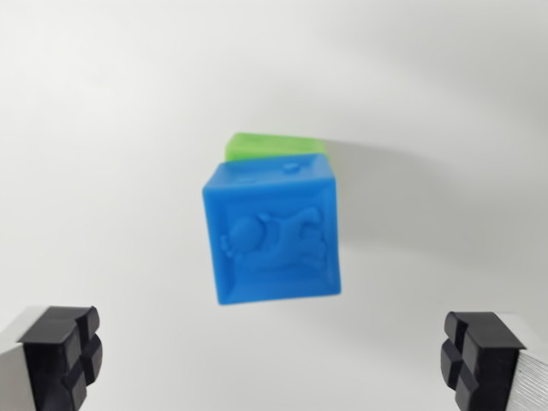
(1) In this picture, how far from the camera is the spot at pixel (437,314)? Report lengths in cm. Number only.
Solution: 30.2
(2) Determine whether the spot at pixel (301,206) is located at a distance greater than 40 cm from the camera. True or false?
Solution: False.
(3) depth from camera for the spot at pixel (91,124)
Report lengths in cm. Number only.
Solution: 26.6
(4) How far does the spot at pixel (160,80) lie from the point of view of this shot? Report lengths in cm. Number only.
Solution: 25.8
